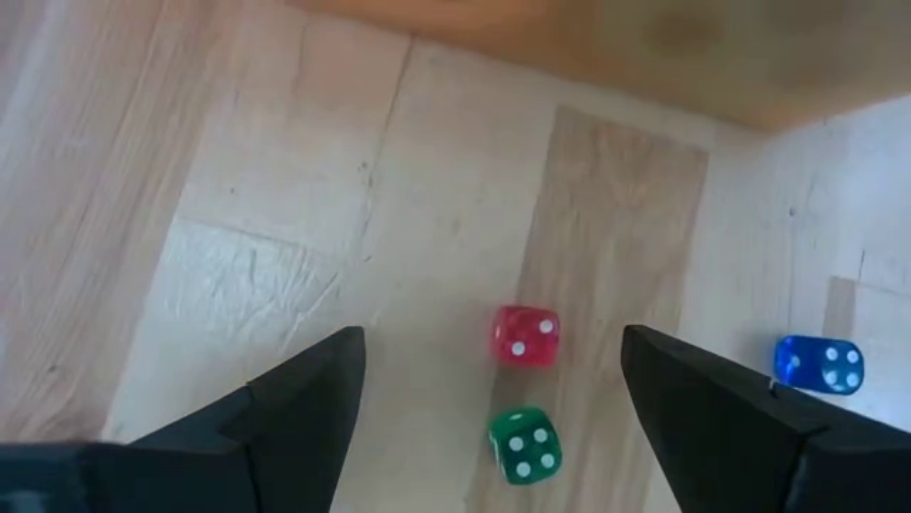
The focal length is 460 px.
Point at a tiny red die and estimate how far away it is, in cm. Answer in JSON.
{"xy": [525, 335], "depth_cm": 10.6}
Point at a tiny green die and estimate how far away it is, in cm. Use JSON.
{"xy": [525, 445], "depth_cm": 10.4}
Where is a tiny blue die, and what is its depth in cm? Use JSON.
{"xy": [819, 365], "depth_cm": 11.6}
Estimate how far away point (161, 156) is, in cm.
11.3
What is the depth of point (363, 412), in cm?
11.3
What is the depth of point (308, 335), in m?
0.113
